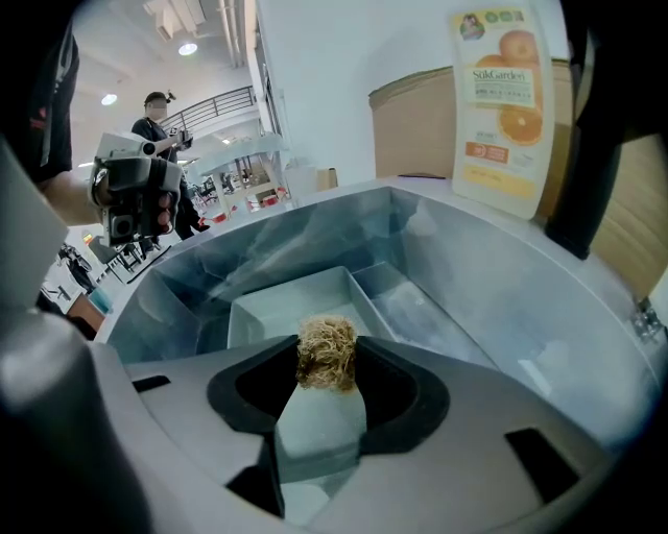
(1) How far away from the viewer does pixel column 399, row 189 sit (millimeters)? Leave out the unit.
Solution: 182
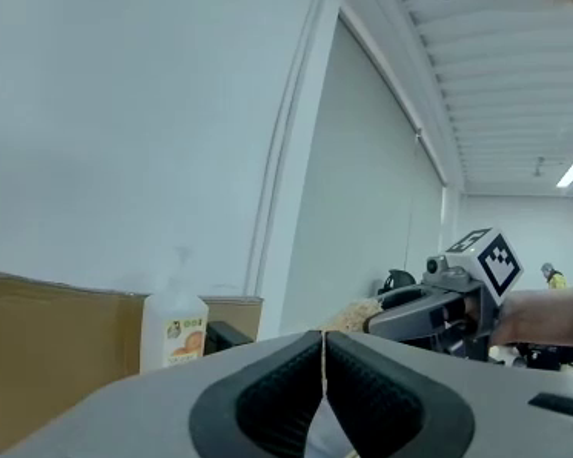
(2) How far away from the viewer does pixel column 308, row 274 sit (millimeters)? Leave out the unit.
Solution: 1095
